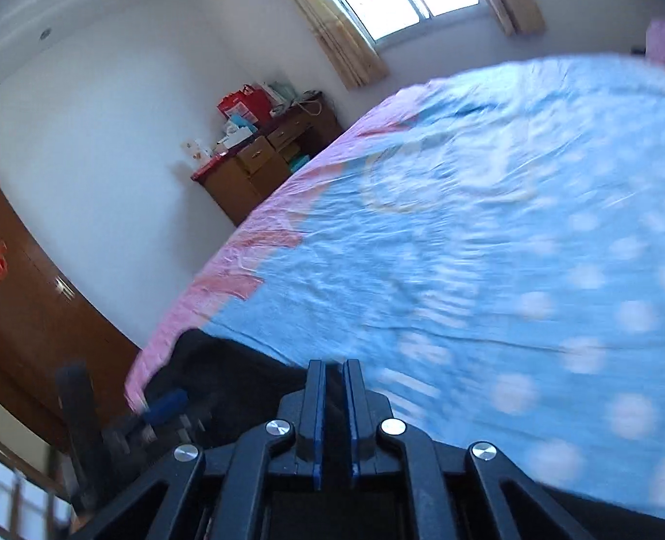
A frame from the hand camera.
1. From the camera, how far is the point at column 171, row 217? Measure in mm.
1934
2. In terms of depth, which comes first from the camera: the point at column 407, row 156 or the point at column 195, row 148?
point at column 407, row 156
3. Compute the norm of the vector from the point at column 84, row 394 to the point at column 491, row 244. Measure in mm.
371
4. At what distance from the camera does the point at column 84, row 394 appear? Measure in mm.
133
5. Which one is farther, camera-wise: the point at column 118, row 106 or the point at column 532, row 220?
point at column 118, row 106
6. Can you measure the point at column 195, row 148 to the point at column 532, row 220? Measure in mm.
2210
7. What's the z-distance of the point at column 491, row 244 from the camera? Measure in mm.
273
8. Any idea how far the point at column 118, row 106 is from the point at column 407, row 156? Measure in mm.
2264
